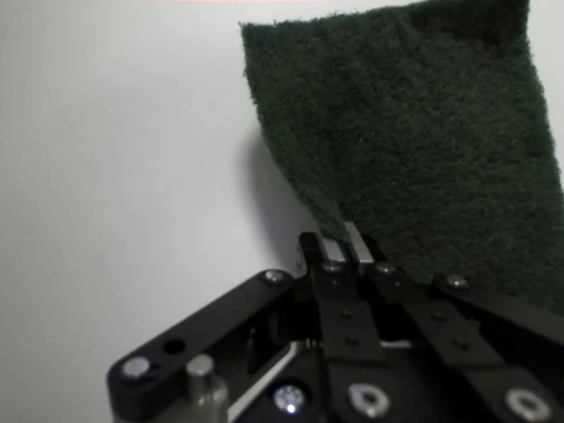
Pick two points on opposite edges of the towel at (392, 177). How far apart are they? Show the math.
Real size ≈ 10.4 cm
Endpoints: (297, 196), (554, 147)
Size in the image = √((554 − 297)² + (196 − 147)²) = 262 px
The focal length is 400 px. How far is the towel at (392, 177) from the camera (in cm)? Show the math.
Depth = focal length × real size ÷ size in the image = 400 × 10.4 ÷ 262 = 15.9 cm
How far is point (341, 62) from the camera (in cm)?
16.3
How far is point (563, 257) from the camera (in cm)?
16.1
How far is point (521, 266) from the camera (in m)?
0.164
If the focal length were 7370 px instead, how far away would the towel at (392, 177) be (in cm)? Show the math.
Depth = focal length × real size ÷ size in the image = 7370 × 10.4 ÷ 262 = 292.5 cm
